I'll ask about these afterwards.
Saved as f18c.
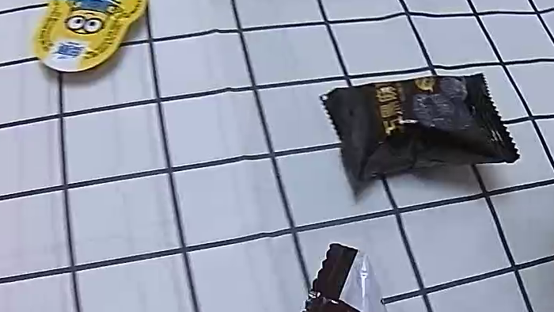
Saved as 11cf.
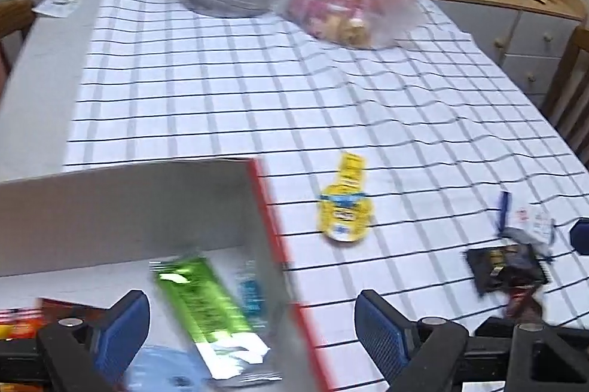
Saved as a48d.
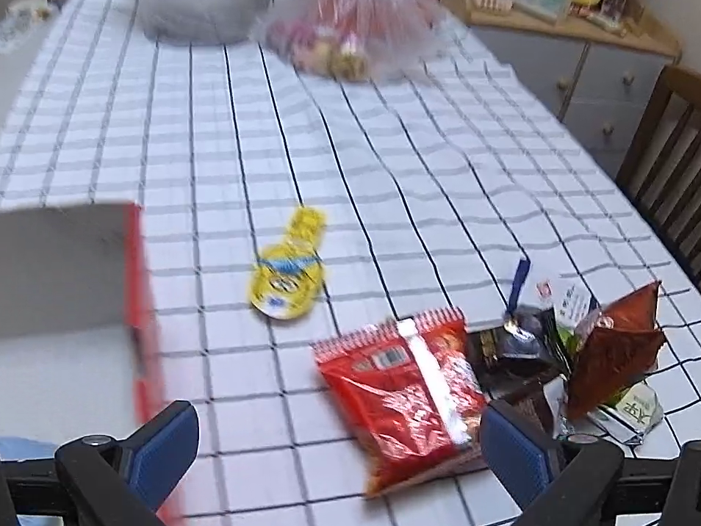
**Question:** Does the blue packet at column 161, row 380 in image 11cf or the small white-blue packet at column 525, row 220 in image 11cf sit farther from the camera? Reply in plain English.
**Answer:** Looking at the blue packet at column 161, row 380 in image 11cf and the small white-blue packet at column 525, row 220 in image 11cf, the one further back is the small white-blue packet.

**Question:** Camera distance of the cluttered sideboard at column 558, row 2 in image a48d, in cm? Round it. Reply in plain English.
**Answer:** The distance between the camera and the cluttered sideboard at column 558, row 2 in image a48d comes out to 90 centimeters.

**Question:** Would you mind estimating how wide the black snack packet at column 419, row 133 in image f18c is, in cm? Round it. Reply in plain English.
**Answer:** In reality, the black snack packet at column 419, row 133 in image f18c is 4 centimeters wide.

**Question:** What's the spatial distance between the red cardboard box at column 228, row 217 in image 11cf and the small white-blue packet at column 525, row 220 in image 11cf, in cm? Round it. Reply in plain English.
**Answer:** The segment joining the red cardboard box at column 228, row 217 in image 11cf and the small white-blue packet at column 525, row 220 in image 11cf has a length of 32 centimeters.

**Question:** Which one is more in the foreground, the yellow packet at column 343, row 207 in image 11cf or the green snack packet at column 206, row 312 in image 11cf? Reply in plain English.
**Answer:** Looking at the yellow packet at column 343, row 207 in image 11cf and the green snack packet at column 206, row 312 in image 11cf, the camera sits closer to the green snack packet.

